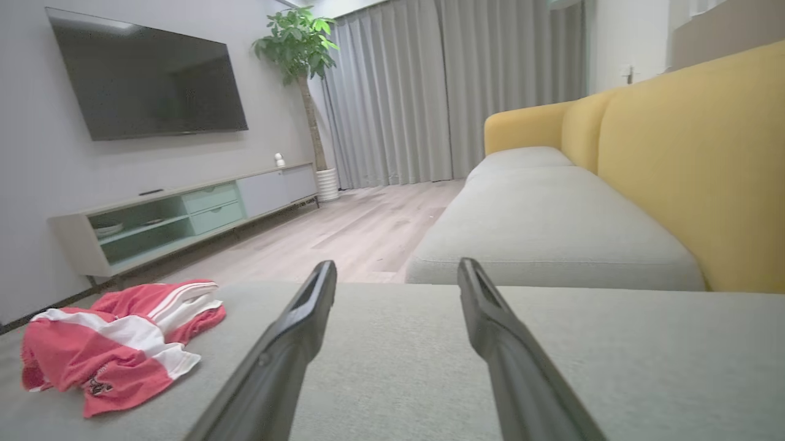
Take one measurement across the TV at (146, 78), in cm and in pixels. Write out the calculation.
Actual span: about 73.7 cm
Endpoints: (143, 26), (151, 136)
Span in pixels = sqrt((151 - 143)^2 + (136 - 26)^2) = 110 px
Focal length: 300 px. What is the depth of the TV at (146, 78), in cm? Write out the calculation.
Depth = focal length * actual span / span in pixels = 300 * 73.7 / 110 = 201.0 cm
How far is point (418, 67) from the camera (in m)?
3.50
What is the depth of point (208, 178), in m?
2.50
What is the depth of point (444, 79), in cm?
344.7
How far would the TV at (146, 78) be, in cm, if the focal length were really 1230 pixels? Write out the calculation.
Depth = focal length * actual span / span in pixels = 1230 * 73.7 / 110 = 824.1 cm
